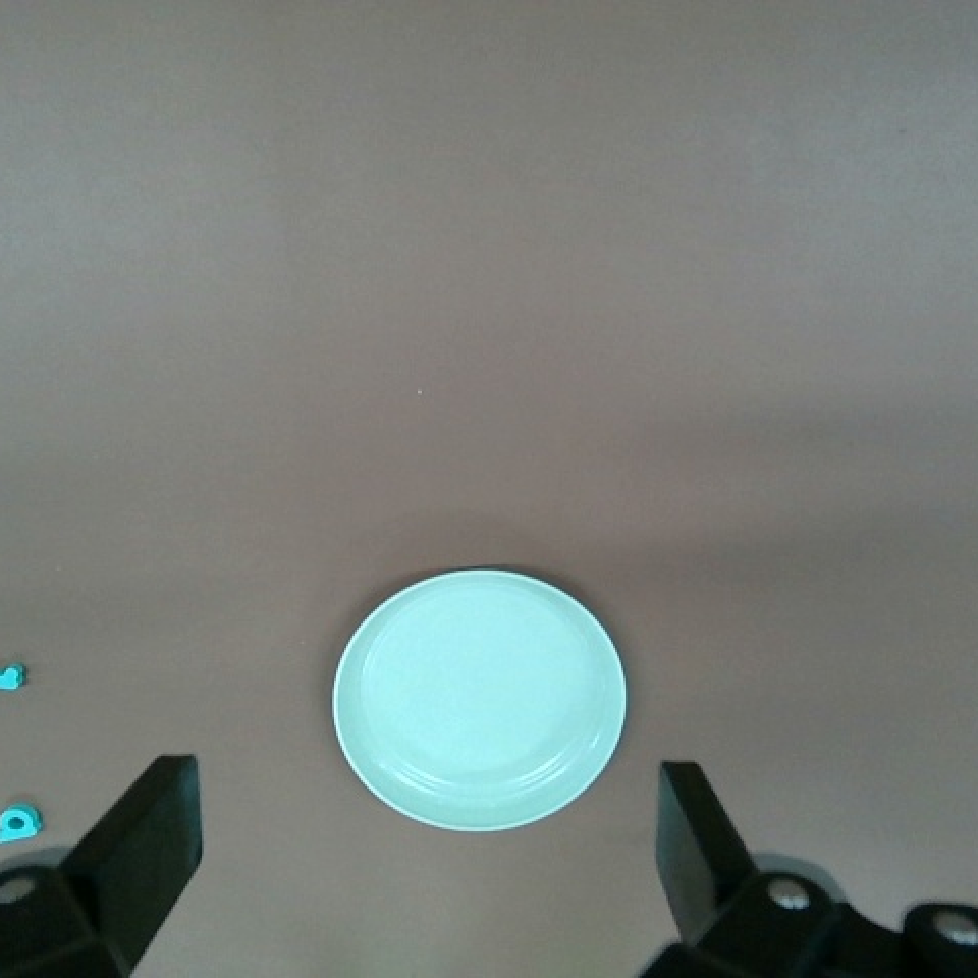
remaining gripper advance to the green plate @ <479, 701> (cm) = 37.7
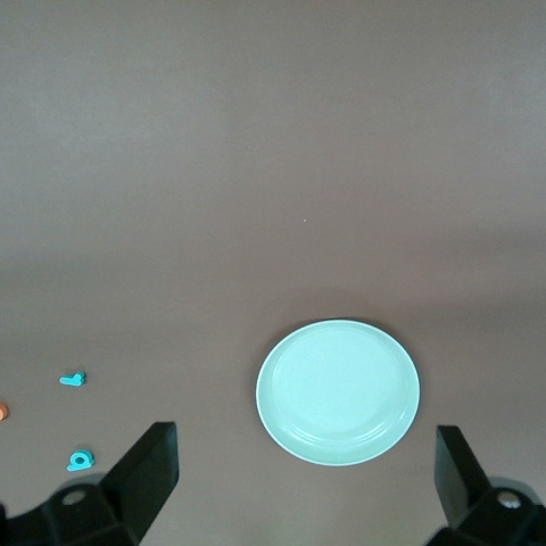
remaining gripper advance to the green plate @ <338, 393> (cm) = 37.7
